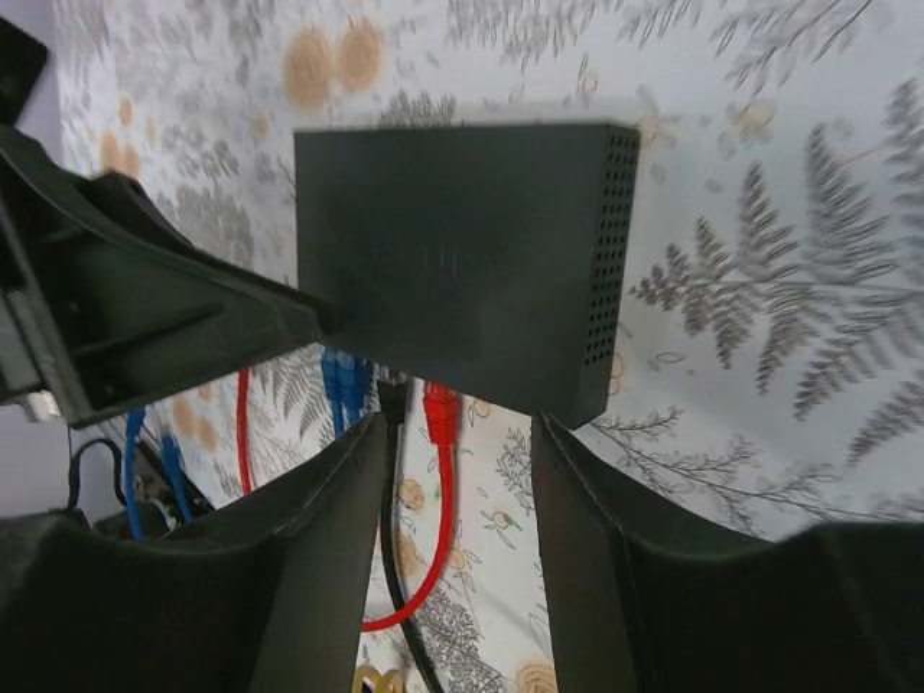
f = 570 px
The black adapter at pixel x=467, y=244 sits 8.1 centimetres from the gripper's fingertips.
